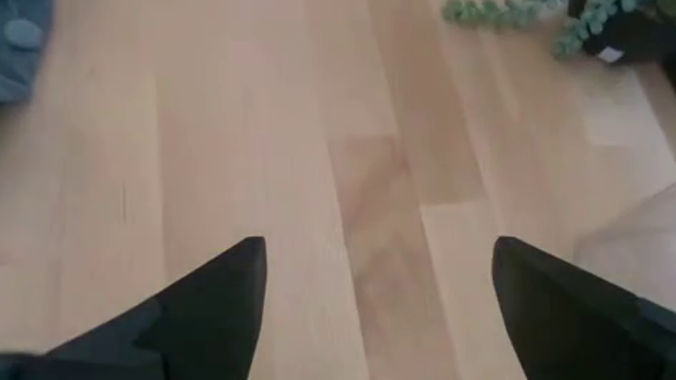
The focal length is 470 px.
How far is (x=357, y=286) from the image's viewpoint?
0.26m

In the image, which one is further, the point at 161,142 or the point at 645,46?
the point at 645,46

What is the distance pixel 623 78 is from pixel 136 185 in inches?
14.01

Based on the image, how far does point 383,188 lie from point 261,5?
0.489ft

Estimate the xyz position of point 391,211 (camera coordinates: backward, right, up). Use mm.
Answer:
(-275, 32, -13)

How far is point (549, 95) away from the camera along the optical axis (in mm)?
332

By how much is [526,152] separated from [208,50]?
21.7 centimetres

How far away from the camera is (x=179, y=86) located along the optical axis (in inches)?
10.88

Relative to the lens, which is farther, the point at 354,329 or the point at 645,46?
the point at 645,46

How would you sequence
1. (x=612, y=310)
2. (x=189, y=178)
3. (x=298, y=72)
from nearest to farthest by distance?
(x=612, y=310)
(x=189, y=178)
(x=298, y=72)

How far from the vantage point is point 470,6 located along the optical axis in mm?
338

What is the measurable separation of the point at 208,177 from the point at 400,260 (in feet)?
0.39

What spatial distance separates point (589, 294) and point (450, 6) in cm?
30.5

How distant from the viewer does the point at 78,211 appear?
239mm

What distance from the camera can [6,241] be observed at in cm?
22.7

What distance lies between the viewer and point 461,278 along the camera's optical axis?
0.27 metres

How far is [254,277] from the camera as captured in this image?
0.294 feet

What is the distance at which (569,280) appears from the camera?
0.08 metres

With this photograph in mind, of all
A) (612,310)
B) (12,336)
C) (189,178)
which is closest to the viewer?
(612,310)

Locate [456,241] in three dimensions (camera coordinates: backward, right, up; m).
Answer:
(-0.276, 0.070, -0.031)

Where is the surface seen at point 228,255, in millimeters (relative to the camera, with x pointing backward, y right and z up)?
(-92, -22, -13)

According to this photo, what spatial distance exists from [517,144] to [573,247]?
75 millimetres

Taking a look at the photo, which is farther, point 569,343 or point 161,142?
point 161,142
